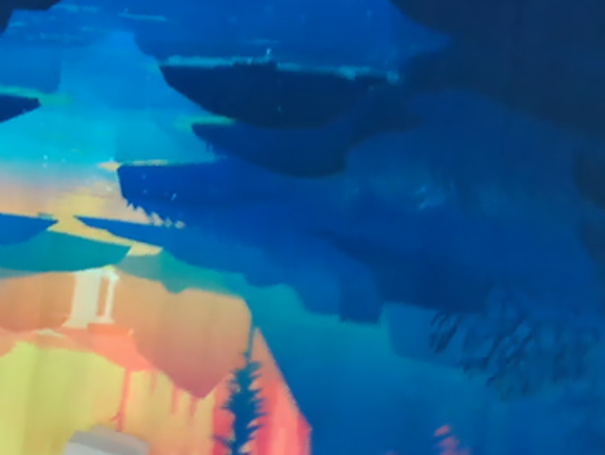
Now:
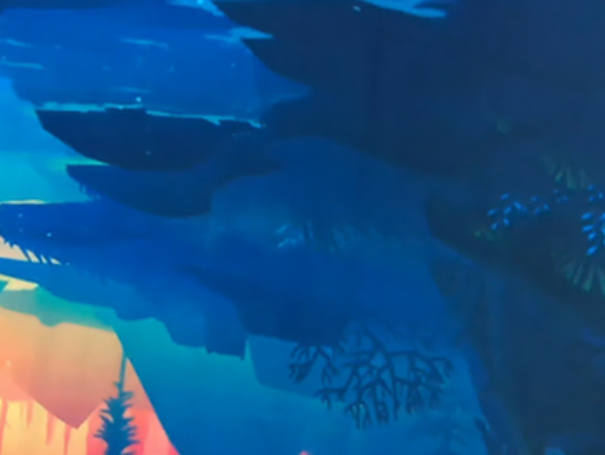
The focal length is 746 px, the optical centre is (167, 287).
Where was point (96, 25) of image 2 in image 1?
out of view
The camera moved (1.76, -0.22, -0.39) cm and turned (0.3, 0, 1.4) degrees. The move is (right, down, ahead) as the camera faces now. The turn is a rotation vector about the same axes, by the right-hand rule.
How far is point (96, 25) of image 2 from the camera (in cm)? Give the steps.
Same point in image 1: out of view, so can't triangulate
Depth by eye: about 39.2 cm
